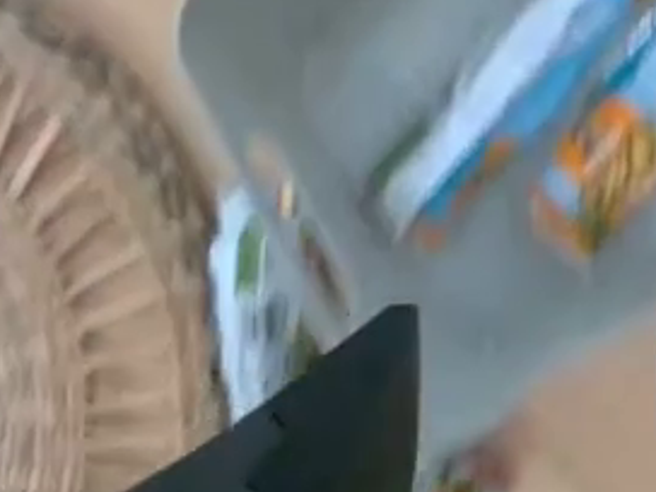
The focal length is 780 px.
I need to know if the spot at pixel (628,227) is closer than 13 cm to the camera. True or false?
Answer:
false
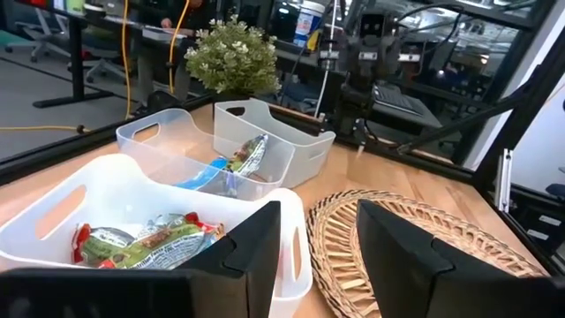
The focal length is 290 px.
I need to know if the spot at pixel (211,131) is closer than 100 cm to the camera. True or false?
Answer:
true
